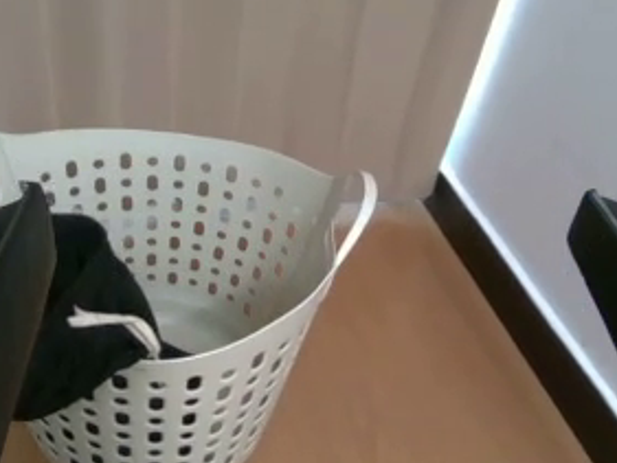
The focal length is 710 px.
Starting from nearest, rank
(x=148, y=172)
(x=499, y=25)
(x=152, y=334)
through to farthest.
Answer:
(x=152, y=334), (x=148, y=172), (x=499, y=25)

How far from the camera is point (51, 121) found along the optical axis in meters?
1.066

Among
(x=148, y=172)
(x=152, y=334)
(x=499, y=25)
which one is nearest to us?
(x=152, y=334)

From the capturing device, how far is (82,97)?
1.050 meters

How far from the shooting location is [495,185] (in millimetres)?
1230

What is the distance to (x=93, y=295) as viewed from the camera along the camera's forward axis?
624 mm

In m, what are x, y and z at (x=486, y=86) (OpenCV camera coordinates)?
(0.305, -0.248, 1.250)

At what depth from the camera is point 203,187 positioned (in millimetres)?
946

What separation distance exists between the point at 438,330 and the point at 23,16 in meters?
0.781

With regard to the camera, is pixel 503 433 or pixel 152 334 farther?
pixel 503 433

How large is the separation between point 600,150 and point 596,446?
1.340 feet

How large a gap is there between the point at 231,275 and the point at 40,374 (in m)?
0.494

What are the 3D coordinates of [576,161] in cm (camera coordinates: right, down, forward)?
(38.1, -9.9, 103.9)

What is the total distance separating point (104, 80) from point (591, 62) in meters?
0.690

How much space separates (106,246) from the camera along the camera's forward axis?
0.669 metres

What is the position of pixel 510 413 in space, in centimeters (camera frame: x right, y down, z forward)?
(29.4, 26.7, 104.7)

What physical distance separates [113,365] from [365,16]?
0.739 metres

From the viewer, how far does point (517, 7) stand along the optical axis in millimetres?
1156

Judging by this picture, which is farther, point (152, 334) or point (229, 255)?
point (229, 255)

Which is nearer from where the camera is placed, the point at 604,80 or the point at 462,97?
the point at 604,80

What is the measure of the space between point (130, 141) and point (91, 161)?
0.056m

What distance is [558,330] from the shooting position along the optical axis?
1080 millimetres

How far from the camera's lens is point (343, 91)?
3.942 feet
